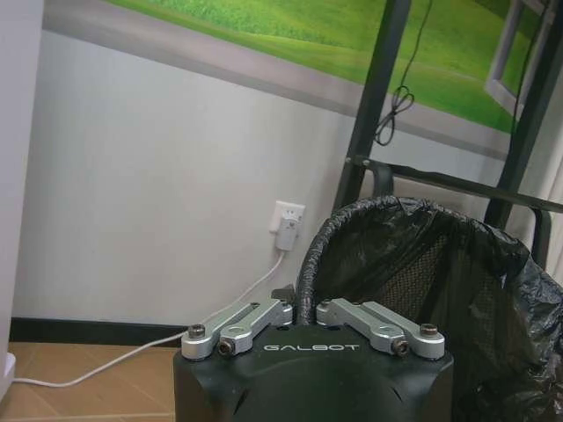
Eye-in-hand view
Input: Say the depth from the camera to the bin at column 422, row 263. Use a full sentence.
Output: In camera coordinates, the bin at column 422, row 263 has a depth of 27.1 centimeters.
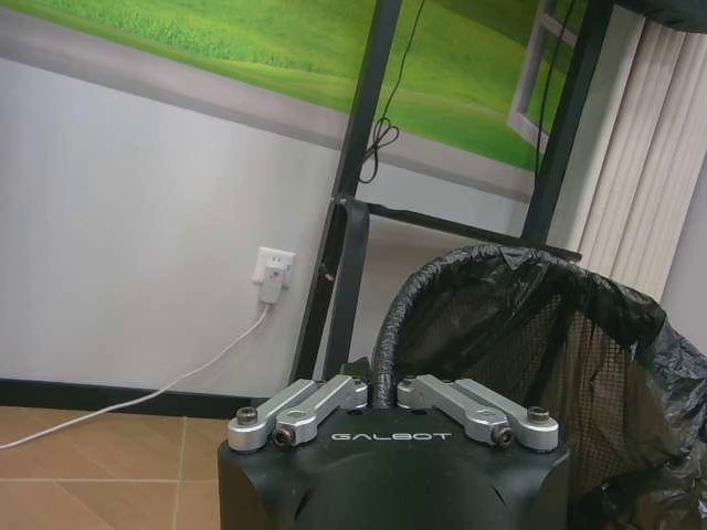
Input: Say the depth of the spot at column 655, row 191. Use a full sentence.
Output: In camera coordinates, the spot at column 655, row 191 has a depth of 114.0 centimeters.
